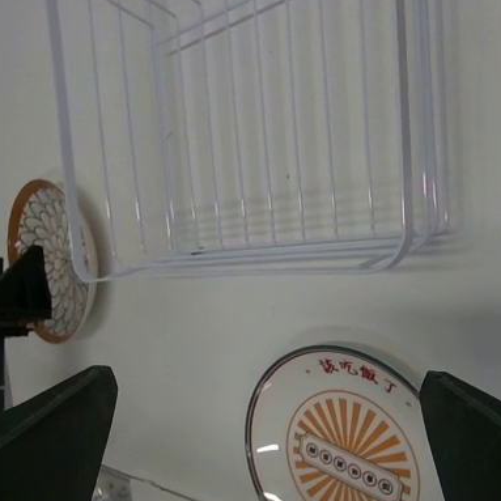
Query: The rack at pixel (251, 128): left or right of the hand? Tell me briefly.
Result: It's left for the rack.
Query: distance from fingertips to the plate at pixel (344, 475)? Tell me briefly.
Result: Around 298mm to the plate at pixel (344, 475).
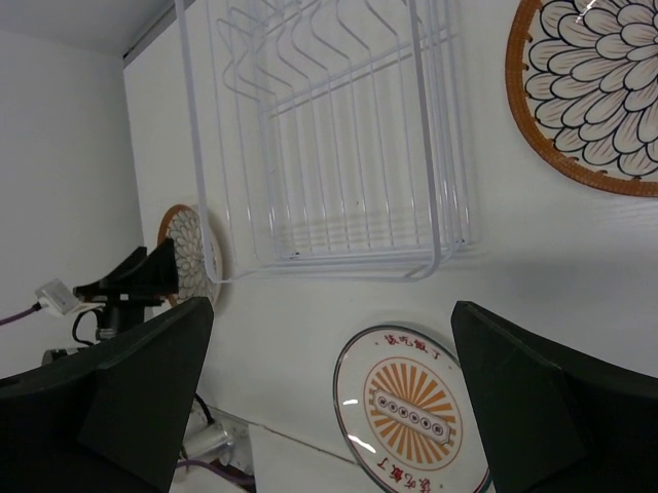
Query: The plate at pixel (407, 423): left or right of the hand? Tell me briefly.
Result: It's right for the plate at pixel (407, 423).
Query: distance from fingertips to the rack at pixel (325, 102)? Tell me briefly.
Result: Around 388mm to the rack.
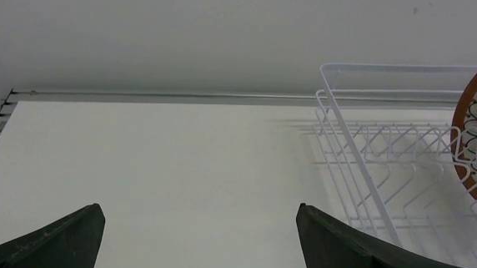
Query: The rack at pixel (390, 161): left or right of the hand? Tell me briefly.
Result: It's right for the rack.
